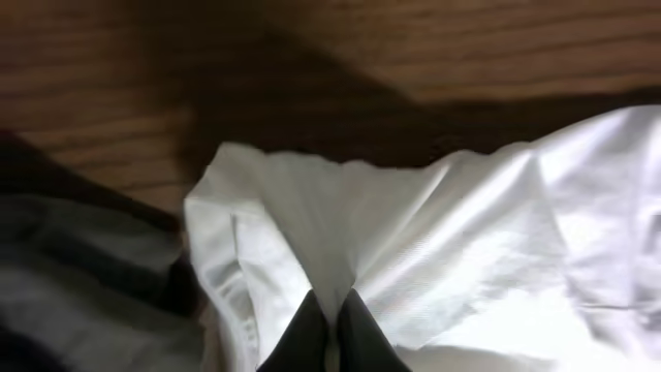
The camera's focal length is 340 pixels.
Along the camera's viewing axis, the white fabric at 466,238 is 17.2 cm out.
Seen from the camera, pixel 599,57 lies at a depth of 17.1 cm.
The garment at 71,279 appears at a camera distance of 11.3 cm.
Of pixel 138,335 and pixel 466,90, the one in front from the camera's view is pixel 138,335.
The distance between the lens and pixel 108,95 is 13.1 cm.
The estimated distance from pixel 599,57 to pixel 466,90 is 7.7 cm.
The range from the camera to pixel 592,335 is 20.5 cm.
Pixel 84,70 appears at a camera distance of 12.7 cm.
